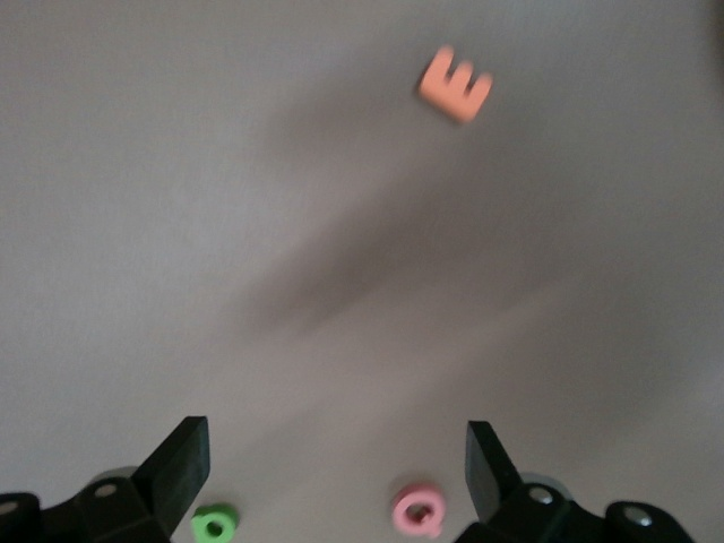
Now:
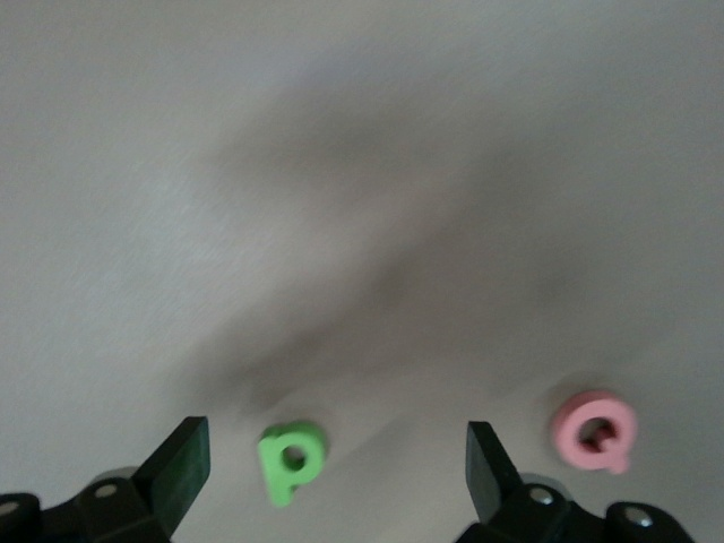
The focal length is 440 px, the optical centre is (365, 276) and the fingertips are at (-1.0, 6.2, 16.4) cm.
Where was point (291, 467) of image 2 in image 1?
[212, 534]
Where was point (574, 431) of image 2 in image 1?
[402, 511]
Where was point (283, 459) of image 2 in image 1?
[208, 529]
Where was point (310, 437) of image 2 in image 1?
[226, 515]
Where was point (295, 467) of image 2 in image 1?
[216, 534]
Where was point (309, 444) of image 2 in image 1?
[225, 519]
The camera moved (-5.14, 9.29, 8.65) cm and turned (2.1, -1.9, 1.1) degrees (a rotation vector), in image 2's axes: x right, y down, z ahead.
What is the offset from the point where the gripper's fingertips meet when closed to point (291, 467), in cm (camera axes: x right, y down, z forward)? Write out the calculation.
Match in image 1: (212, 534)
Lens distortion: small
With the camera's turn undone = (212, 534) rotated by (-2.1, 1.9, -1.1) degrees = (230, 556)
Parallax in y = 556 - 467 = 89 px
Pixels from centre = 556 - 276 = 280 px
Depth = (focal length * move down - pixels from centre * move ahead) / parallax = (440 * 9.29 - 280 * 8.65) / 89 = (4087.6 - 2422) / 89 = 1665.6 / 89 = 18.7 cm
Right of the camera = (x - centre x) * depth / focal length = (291 - 365) * 18.7 / 440 = -3.1 cm
Down from the camera = (y - centre y) * depth / focal length = (467 - 276) * 18.7 / 440 = 8.1 cm
From the fingertips = (right, down, depth) - fingertips = (-3.1, 8.1, 18.7) - (-1.0, 6.2, 16.4) = (-2.1, 1.9, 2.3) cm
Would closing now pinch that exact spot? no
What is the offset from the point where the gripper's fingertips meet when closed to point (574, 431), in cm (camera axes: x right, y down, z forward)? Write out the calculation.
Match in image 1: (402, 511)
Lens distortion: small
With the camera's turn undone = (402, 511) rotated by (-2.1, 1.9, -1.1) degrees = (422, 532)
Parallax in x = 422 - 574 = -152 px
Pixels from centre = 422 - 365 = 57 px
Depth = (focal length * move right - pixels from centre * move ahead) / parallax = (440 * (-5.14) - 57 * 8.65) / (-152) = (-2261.6 - 493.05) / (-152) = -2754.65 / (-152) = 18.1 cm
Right of the camera: about 8.7 cm
Down from the camera: about 6.5 cm
From the fingertips = (right, down, depth) - fingertips = (8.7, 6.5, 18.1) - (-1.0, 6.2, 16.4) = (9.7, 0.3, 1.7) cm
Would closing now pinch that exact spot? no
